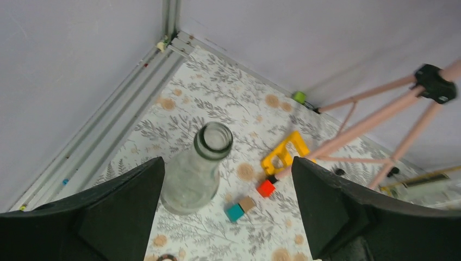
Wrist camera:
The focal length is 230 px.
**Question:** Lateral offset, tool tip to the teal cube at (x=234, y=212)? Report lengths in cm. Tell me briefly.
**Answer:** 0.8 centimetres right or so.

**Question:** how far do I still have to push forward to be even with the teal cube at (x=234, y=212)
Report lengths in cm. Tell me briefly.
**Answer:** The teal cube at (x=234, y=212): 8.5 centimetres.

